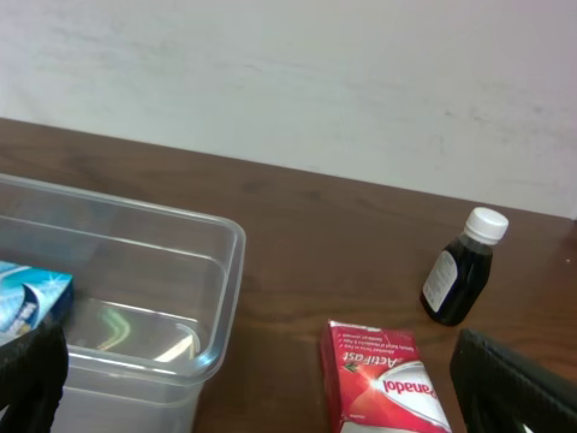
**Quick one: depth of the surface at (460, 156)?**
The camera depth at the surface at (460, 156) is 62.1 cm.

**The surface at (291, 106): more than 26 cm from the lens or not? Yes or no?**
yes

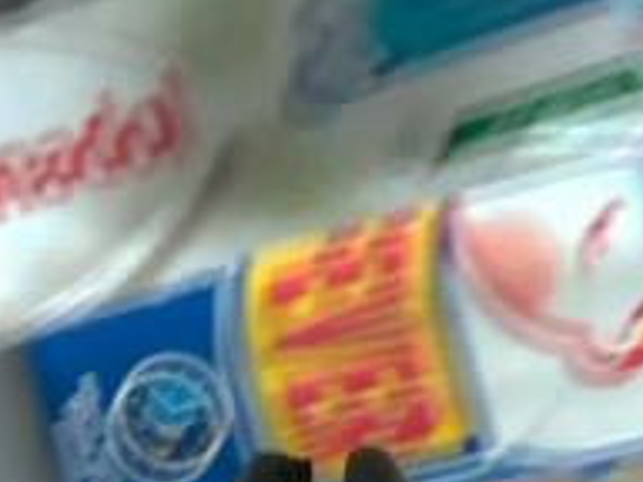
**Quick one: depth of the surface at (296, 235)?**
The camera depth at the surface at (296, 235) is 18.9 cm.

**The surface at (128, 28): more than 40 cm from the lens or not? Yes or no?**
no

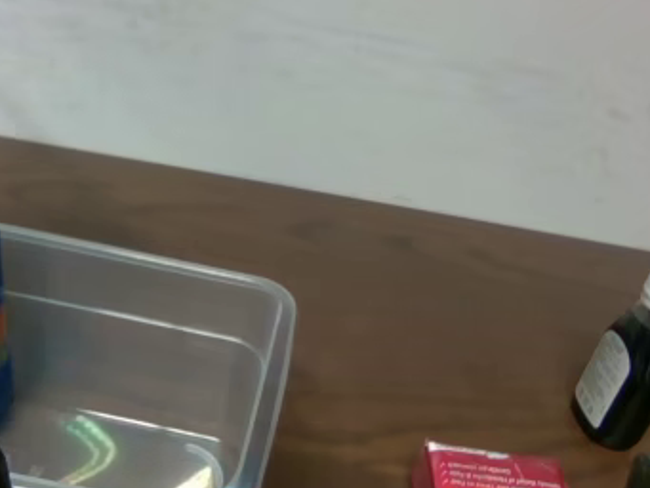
**Quick one: depth of the surface at (170, 206)?**
The camera depth at the surface at (170, 206) is 53.2 cm.

**The surface at (511, 206): more than 30 cm from the lens or not? Yes or no?**
yes

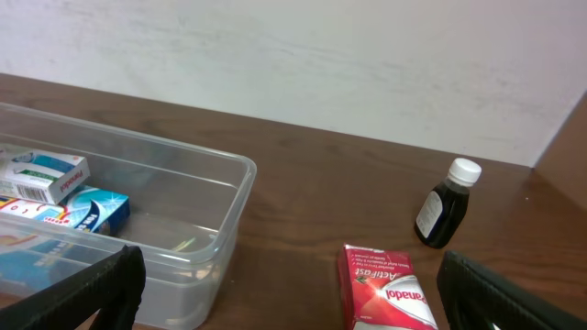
**Quick one: depth of the surface at (233, 78)?**
The camera depth at the surface at (233, 78) is 56.9 cm.

**The surface at (470, 19): more than 100 cm from the lens or not? Yes or no?**
no

